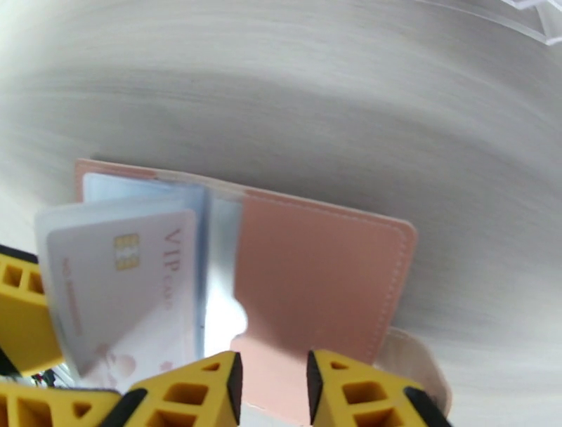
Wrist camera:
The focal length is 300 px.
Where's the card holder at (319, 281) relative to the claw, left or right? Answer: right
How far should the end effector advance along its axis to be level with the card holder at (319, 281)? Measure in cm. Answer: 1.7
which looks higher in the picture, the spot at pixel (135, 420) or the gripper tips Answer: the gripper tips
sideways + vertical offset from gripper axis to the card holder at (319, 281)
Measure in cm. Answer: 1.1 to the right, 2.2 up
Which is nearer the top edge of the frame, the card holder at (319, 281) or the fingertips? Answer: the card holder at (319, 281)
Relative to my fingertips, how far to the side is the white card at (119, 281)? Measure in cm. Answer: 5.3 to the left
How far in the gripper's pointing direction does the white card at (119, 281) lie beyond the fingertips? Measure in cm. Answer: 0.5
